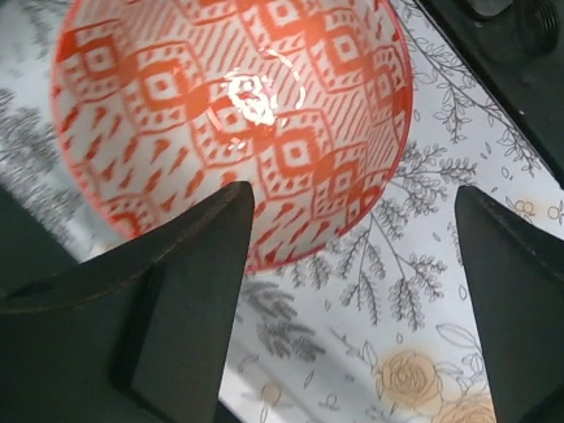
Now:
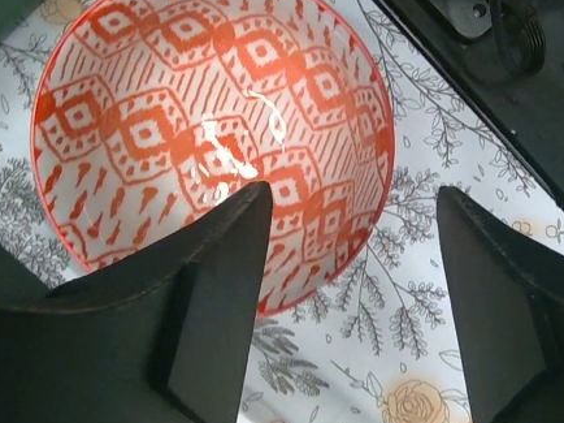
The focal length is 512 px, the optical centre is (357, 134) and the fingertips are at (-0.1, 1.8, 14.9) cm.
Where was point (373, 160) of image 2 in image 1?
[390, 119]
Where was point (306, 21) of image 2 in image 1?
out of view
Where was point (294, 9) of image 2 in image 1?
out of view
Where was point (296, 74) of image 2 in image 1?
[315, 36]
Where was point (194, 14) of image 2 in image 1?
out of view
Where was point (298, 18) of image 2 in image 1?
out of view
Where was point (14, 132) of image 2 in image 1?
[27, 80]
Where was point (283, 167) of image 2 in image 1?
[296, 128]
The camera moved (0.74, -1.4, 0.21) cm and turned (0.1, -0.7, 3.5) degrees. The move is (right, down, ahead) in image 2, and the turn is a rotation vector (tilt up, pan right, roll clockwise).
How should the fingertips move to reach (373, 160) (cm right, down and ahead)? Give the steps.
Match in image 1: (390, 119)
Lens distortion: small
Without the rotation = (390, 119) rotated by (-0.1, 0.7, -3.5) degrees = (395, 118)
Disparity in y = 118 − 160 = -42 px
Pixels from centre = 118 − 134 = -16 px
Depth = (focal length × move down − pixels from centre × move ahead) ÷ disparity = (512 × (-1.4) − (-16) × 0.21) ÷ (-42) = (-716.8 − (-3.36)) ÷ (-42) = -713.44 ÷ (-42) = 17.0 cm
Right of the camera = (x − centre x) × depth ÷ focal length = (373 − 357) × 17.0 ÷ 512 = 0.5 cm
Down from the camera = (y − centre y) × depth ÷ focal length = (160 − 134) × 17.0 ÷ 512 = 0.9 cm
From the fingertips = (right, down, depth) − fingertips = (0.5, 0.9, 17.0) − (-0.1, 1.8, 14.9) = (0.6, -0.9, 2.1) cm
Would the fingertips close on that exact spot? no
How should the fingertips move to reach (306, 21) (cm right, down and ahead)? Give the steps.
Match in image 1: out of view, so can't triangulate
Depth ≈ 17.7 cm
Right of the camera = (x − centre x) × depth ÷ focal length = (306 − 357) × 17.7 ÷ 512 = -1.8 cm
Down from the camera = (y − centre y) × depth ÷ focal length = (21 − 134) × 17.7 ÷ 512 = -3.9 cm
From the fingertips = (right, down, depth) − fingertips = (-1.8, -3.9, 17.7) − (-0.1, 1.8, 14.9) = (-1.7, -5.7, 2.8) cm
Would the fingertips close on that exact spot? no
